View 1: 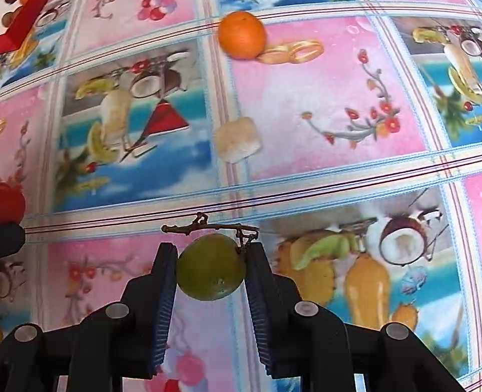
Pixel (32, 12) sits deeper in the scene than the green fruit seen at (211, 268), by 5.8 inches.
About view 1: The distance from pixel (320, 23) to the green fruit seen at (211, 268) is 8.3 inches.
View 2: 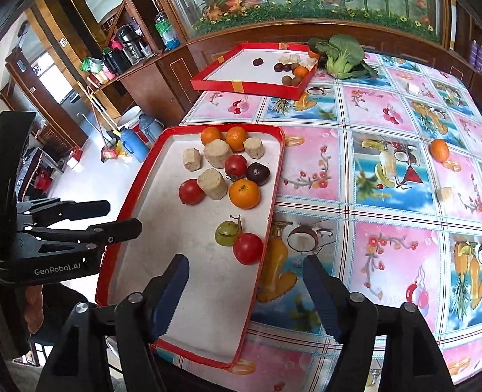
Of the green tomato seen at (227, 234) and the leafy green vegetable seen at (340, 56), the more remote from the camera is the leafy green vegetable.
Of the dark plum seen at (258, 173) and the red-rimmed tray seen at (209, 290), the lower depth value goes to the red-rimmed tray.
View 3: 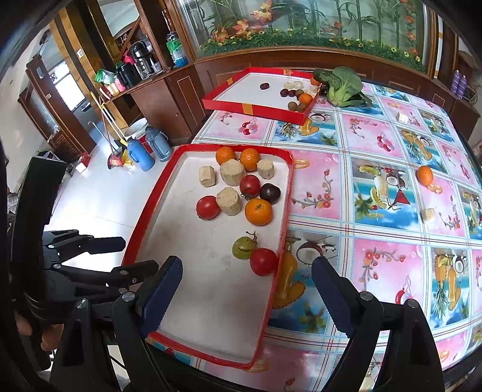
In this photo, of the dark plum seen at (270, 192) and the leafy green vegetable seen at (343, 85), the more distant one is the leafy green vegetable.
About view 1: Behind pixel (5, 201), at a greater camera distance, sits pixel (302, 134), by 2.6 inches.
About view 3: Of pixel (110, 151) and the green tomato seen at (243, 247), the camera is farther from pixel (110, 151).
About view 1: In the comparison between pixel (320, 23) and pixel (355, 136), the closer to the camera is pixel (355, 136).
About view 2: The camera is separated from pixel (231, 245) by 8.5 inches.
